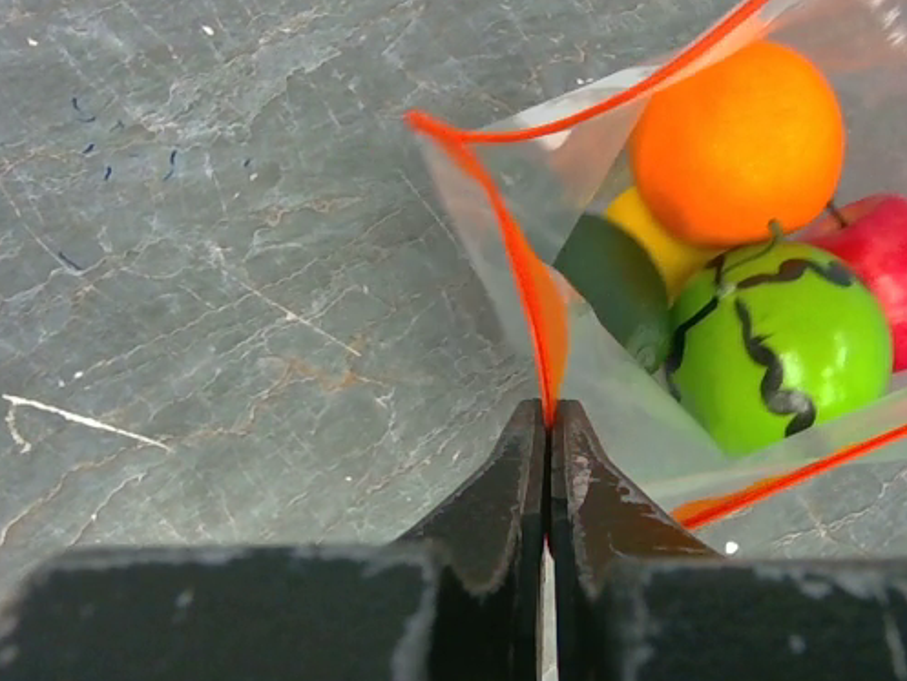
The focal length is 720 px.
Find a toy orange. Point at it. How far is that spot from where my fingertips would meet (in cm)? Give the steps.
Where the fingertips would meet: pixel (549, 416), depth: about 14.9 cm
Toy orange: pixel (738, 146), depth: about 23.2 cm
Forward = object depth - fingertip depth = 23.2 - 14.9 = 8.3 cm
Right of the fingertips: about 6.0 cm
Down from the fingertips: about -7.7 cm
Total distance = sqrt(forward^2 + right^2 + down^2) = sqrt(8.3^2 + 6.0^2 + (-7.7)^2) = 12.8 cm
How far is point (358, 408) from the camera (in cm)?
33.0
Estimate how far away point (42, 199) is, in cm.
30.6
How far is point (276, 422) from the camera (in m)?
0.320
